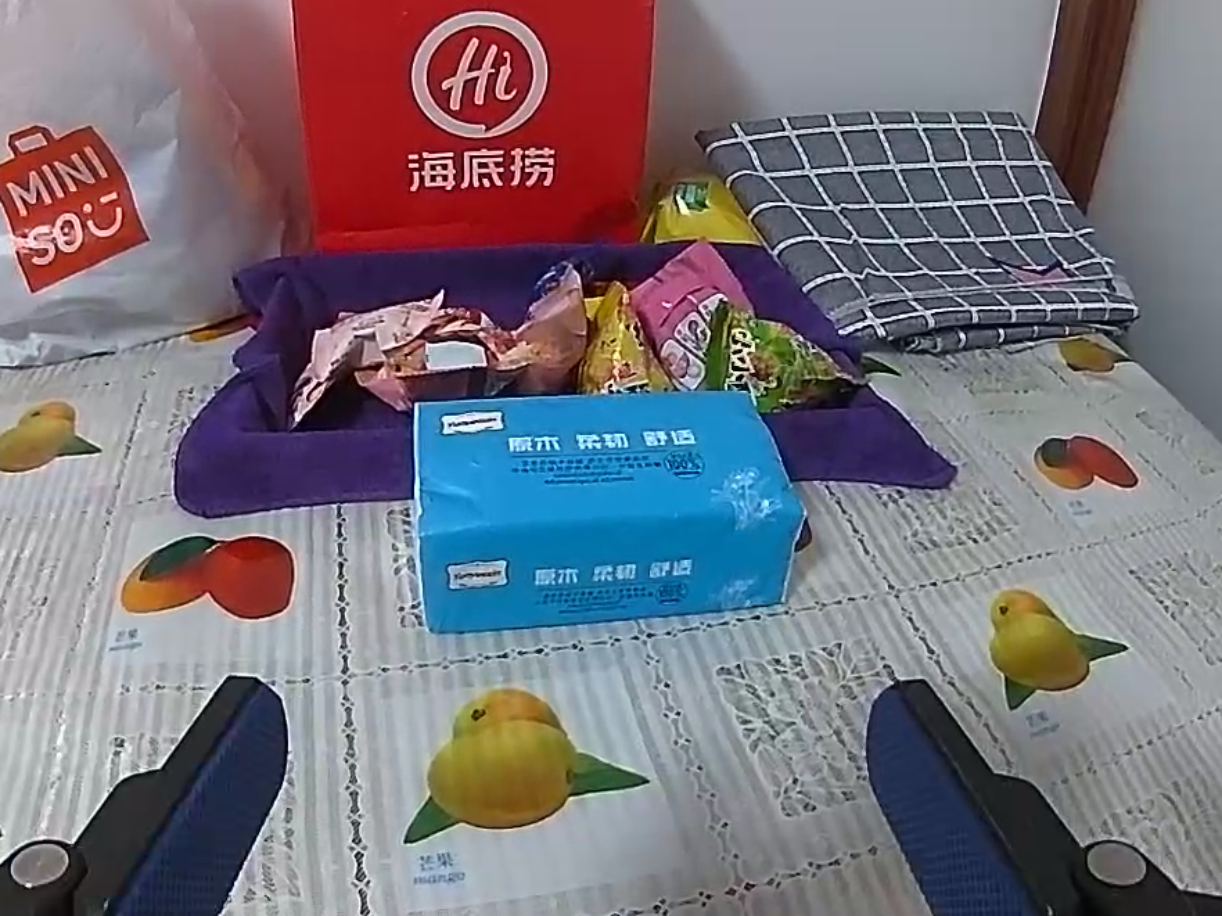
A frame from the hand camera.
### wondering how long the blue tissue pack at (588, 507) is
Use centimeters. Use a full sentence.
Taking its longest dimension, the blue tissue pack at (588, 507) measures about 15.2 centimeters.

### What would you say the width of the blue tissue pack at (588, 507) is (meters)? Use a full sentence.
The blue tissue pack at (588, 507) is approximately 0.098 meters in width.

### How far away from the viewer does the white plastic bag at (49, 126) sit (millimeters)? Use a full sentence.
The white plastic bag at (49, 126) is at a depth of 397 millimeters.

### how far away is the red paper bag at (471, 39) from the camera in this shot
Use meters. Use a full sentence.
From the lens, the red paper bag at (471, 39) is about 0.474 meters away.

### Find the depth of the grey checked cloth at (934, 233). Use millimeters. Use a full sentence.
From the lens, the grey checked cloth at (934, 233) is about 615 millimeters away.

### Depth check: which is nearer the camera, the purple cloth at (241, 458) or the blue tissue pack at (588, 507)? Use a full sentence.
Looking at the purple cloth at (241, 458) and the blue tissue pack at (588, 507), the camera sits closer to the blue tissue pack.

